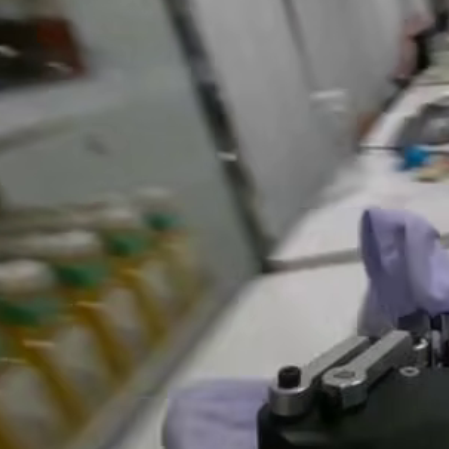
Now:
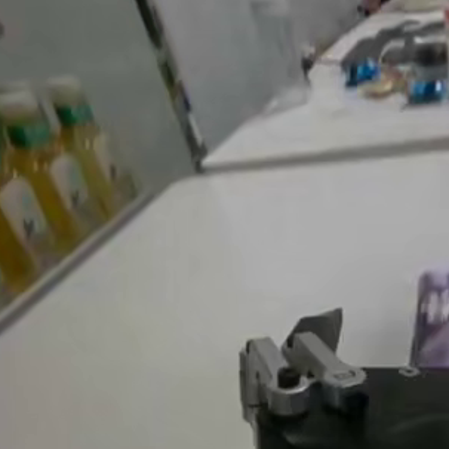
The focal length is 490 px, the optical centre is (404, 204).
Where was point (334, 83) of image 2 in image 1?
[384, 166]
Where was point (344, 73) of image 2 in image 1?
[394, 156]
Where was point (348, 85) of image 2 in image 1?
[400, 169]
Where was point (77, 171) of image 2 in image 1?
[167, 272]
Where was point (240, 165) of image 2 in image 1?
[312, 258]
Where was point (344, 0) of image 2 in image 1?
[378, 73]
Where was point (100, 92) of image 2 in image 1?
[181, 196]
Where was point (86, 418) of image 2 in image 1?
out of view
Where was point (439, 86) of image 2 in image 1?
out of view
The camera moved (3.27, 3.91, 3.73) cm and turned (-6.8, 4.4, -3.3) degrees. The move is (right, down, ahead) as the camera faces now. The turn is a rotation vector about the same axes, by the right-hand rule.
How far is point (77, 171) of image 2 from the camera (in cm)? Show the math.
Match in image 1: (167, 272)
Lens distortion: small
Without the rotation = (167, 272) rotated by (6.8, -4.4, 3.3) degrees = (119, 200)
Shift in x = 119 − 77 = 42 px
Pixels from centre = 119 − 404 = -285 px
Depth = (focal length × move right − pixels from centre × move ahead) / shift = (490 × 3.27 − (-285) × 3.73) / 42 = (1602.3 − (-1063.05)) / 42 = 2665.35 / 42 = 63.5 cm
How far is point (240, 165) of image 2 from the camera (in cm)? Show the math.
Match in image 1: (312, 258)
Lens distortion: small
Without the rotation = (312, 258) rotated by (6.8, -4.4, 3.3) degrees = (272, 194)
Shift in x = 272 − 240 = 32 px
Pixels from centre = 272 − 404 = -132 px
Depth = (focal length × move right − pixels from centre × move ahead) / shift = (490 × 3.27 − (-132) × 3.73) / 32 = (1602.3 − (-492.36)) / 32 = 2094.66 / 32 = 65.5 cm
